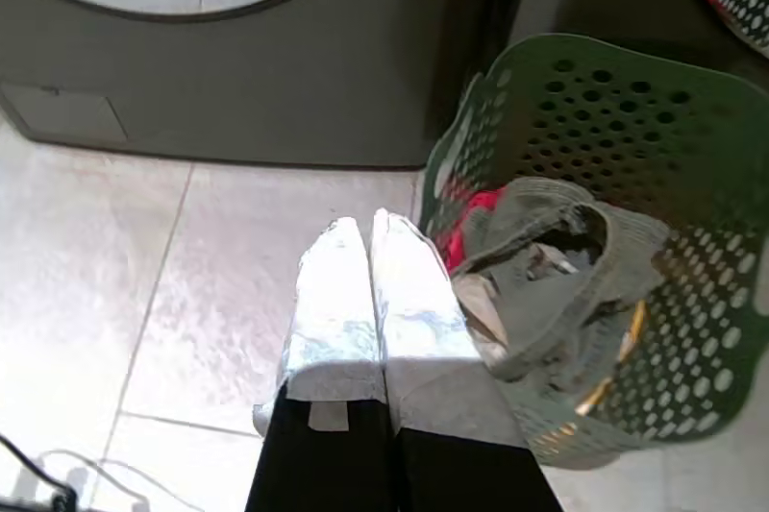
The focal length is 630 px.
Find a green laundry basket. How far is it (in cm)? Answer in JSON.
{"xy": [605, 117], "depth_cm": 69.6}
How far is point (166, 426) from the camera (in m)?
0.775
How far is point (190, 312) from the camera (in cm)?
84.1
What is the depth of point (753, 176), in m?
0.620
